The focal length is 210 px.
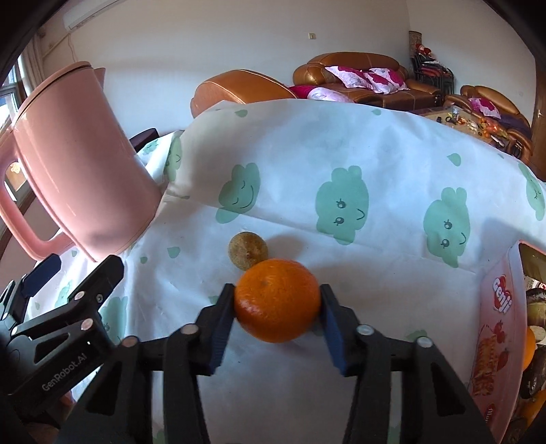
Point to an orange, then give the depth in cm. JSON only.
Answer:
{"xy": [276, 301], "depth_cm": 9.4}

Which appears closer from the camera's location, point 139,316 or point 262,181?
point 139,316

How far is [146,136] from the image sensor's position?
1.242 m

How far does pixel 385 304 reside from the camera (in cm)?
11.1

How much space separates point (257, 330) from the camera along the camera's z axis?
0.095 metres

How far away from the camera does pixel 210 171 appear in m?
0.207

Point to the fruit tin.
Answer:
(495, 328)

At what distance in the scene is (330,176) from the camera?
6.36 inches

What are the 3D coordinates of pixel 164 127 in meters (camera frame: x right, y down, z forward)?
(-1.093, -1.056, 1.655)

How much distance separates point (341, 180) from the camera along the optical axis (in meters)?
0.159

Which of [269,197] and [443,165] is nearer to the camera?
[443,165]

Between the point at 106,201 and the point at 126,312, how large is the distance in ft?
0.368

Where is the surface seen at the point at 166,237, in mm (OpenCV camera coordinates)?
(-100, 2, 174)

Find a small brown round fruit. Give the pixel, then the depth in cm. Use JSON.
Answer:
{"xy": [248, 251], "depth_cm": 13.1}

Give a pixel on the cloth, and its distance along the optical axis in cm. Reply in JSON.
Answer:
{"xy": [341, 164], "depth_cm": 15.8}

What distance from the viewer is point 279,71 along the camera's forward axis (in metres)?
1.811

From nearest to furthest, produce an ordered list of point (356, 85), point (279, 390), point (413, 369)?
point (413, 369), point (279, 390), point (356, 85)

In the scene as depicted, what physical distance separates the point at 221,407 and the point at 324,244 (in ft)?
0.424

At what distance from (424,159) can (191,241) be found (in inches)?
8.10

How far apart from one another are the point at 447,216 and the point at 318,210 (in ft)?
0.357

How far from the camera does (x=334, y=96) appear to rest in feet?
3.082
